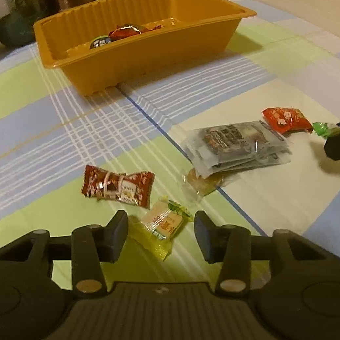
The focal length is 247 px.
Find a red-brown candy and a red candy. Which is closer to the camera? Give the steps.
Red-brown candy: pixel (118, 186), depth: about 18.3 cm
Red candy: pixel (284, 119), depth: about 20.5 cm
Comparison: 18.3 < 20.5
Closer to the camera: red-brown candy
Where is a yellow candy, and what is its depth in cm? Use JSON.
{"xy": [163, 226], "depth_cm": 16.1}
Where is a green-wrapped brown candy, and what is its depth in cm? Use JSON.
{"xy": [321, 128], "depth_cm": 16.1}
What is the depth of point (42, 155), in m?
0.22
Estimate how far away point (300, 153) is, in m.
0.20
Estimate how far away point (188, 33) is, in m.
0.25
